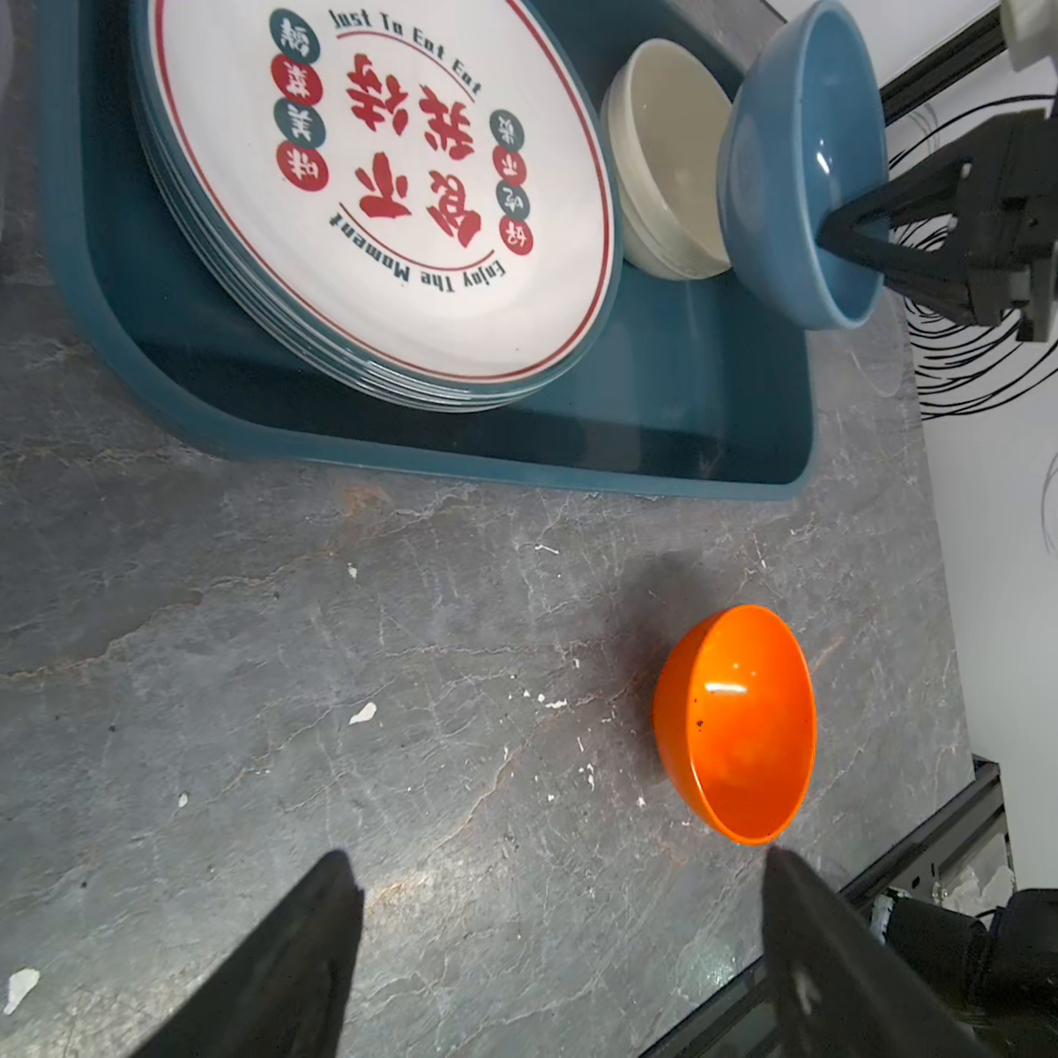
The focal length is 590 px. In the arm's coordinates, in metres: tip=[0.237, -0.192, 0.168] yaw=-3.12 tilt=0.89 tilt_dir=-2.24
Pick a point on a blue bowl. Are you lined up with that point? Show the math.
Blue bowl: pixel (783, 112)
Where the gripper would land, going straight down: (282, 751)
Offset right in the picture ≈ 0.119 m
Offset up in the picture ≈ 0.215 m
Picture right, in the arm's axes = (cos(yaw), sin(yaw)) = (cos(-3.12), sin(-3.12)) = (-1.000, -0.022)
Picture up, in the arm's axes = (-sin(yaw), cos(yaw)) = (0.022, -1.000)
Move = offset right × picture right + offset up × picture up = 0.119 × (-1.000, -0.022) + 0.215 × (0.022, -1.000) = (-0.114, -0.218) m
New position = tip + move = (0.237, -0.192) + (-0.114, -0.218) = (0.123, -0.410) m
Length of the move = √((-0.114)² + (-0.218)²) = 0.246 m
Lined up (within 0.02 m)? 0.246 ≥ 0.02, so no
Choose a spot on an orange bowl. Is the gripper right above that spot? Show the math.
Orange bowl: pixel (736, 696)
Where the gripper would land, going straight down: (282, 751)
Offset right in the picture ≈ 0.245 m
Offset up in the picture ≈ 0.010 m
Picture right, in the arm's axes = (cos(yaw), sin(yaw)) = (cos(-3.12), sin(-3.12)) = (-1.000, -0.022)
Picture up, in the arm's axes = (-sin(yaw), cos(yaw)) = (0.022, -1.000)
Move = offset right × picture right + offset up × picture up = 0.245 × (-1.000, -0.022) + 0.010 × (0.022, -1.000) = (-0.245, -0.015) m
New position = tip + move = (0.237, -0.192) + (-0.245, -0.015) = (-0.008, -0.207) m
Length of the move = √((-0.245)² + (-0.015)²) = 0.245 m
Lined up (within 0.02 m)? 0.245 ≥ 0.02, so no
